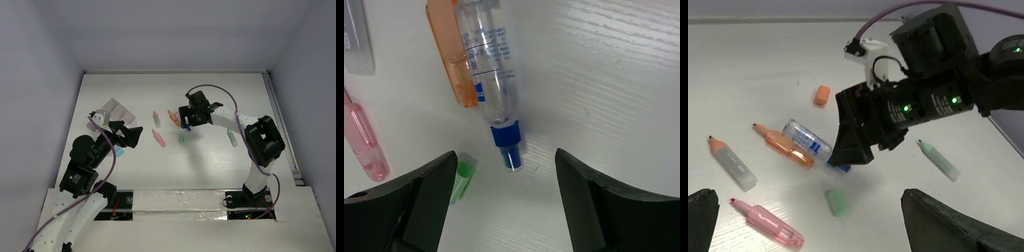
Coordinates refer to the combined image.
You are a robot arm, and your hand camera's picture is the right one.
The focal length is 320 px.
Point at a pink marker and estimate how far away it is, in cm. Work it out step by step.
Position in the image: (766, 224)
Opposite edges: (731, 199), (801, 247)
Apparent size = √((801 - 731)² + (247 - 199)²) = 85 px
Actual size ≈ 11.6 cm
Distance from the camera = focal length · actual size / apparent size = 320 · 11.6 / 85 = 43.7 cm
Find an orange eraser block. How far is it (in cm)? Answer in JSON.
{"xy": [821, 95], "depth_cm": 60.7}
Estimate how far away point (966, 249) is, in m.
0.086
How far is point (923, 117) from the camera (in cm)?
38.4
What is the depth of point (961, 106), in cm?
35.3
